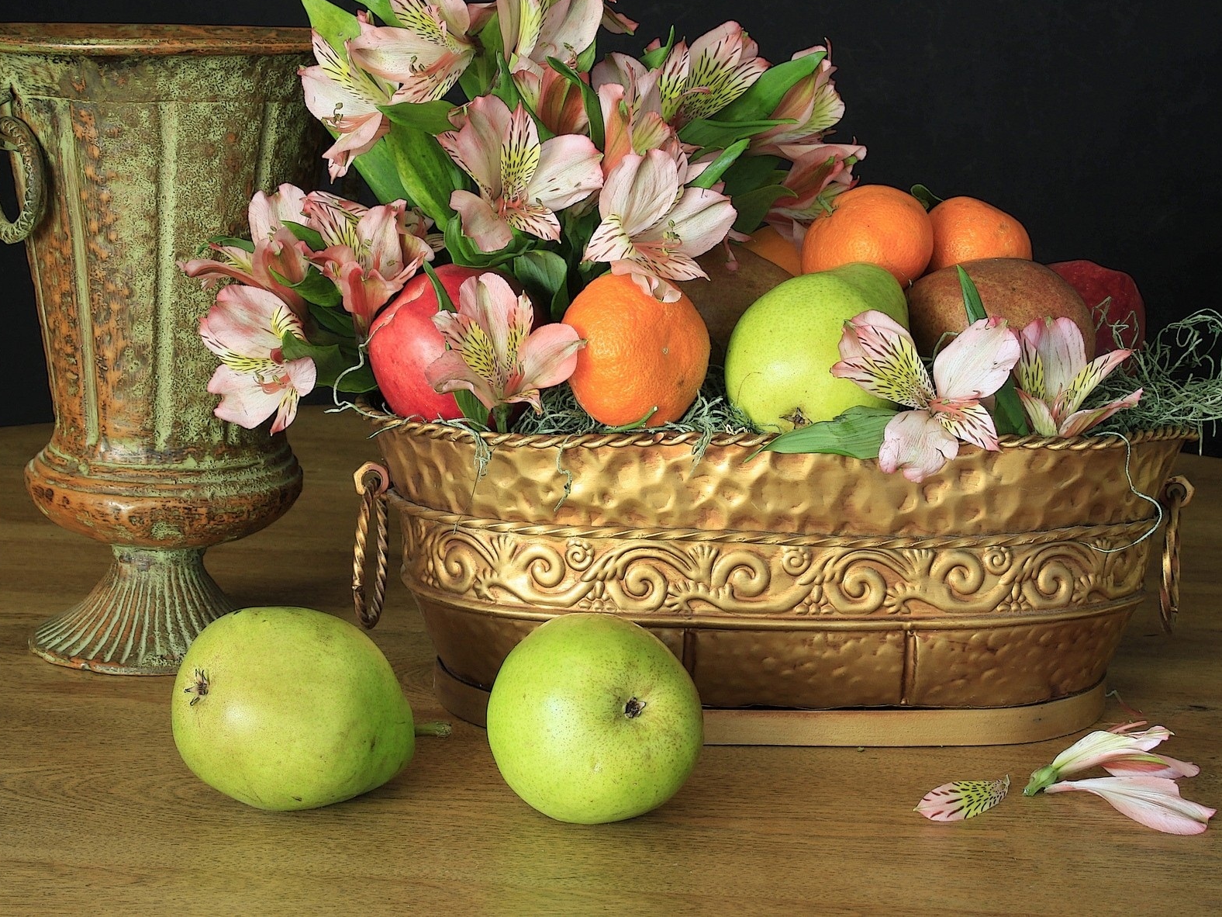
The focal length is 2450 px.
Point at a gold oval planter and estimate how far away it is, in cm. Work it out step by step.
Position in the image: (794, 569)
Opposite edges: (362, 538), (1175, 601)
Apparent size = √((1175 - 362)² + (601 - 538)²) = 815 px
Real size ≈ 31.3 cm
Depth = focal length · real size / apparent size = 2450 · 31.3 / 815 = 94.1 cm
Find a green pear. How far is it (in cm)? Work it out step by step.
Position in the image: (290, 709)
Opposite edges: (176, 684), (411, 735)
Apparent size = √((411 - 176)² + (735 - 684)²) = 240 px
Real size ≈ 8.5 cm
Depth = focal length · real size / apparent size = 2450 · 8.5 / 240 = 86.8 cm
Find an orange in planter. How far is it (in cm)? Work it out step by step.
Position in the image: (636, 352)
Opposite edges: (594, 281), (676, 419)
Apparent size = √((676 - 594)² + (419 - 281)²) = 161 px
Real size ≈ 6.0 cm
Depth = focal length · real size / apparent size = 2450 · 6.0 / 161 = 91.3 cm
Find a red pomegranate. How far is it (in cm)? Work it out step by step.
Position in the image: (414, 346)
Opposite edges: (402, 416), (436, 266)
Apparent size = √((436 - 402)² + (416 - 266)²) = 154 px
Real size ≈ 5.9 cm
Depth = focal length · real size / apparent size = 2450 · 5.9 / 154 = 93.9 cm
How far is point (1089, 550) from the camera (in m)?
0.945
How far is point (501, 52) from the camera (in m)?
0.957
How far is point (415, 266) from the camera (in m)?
0.958
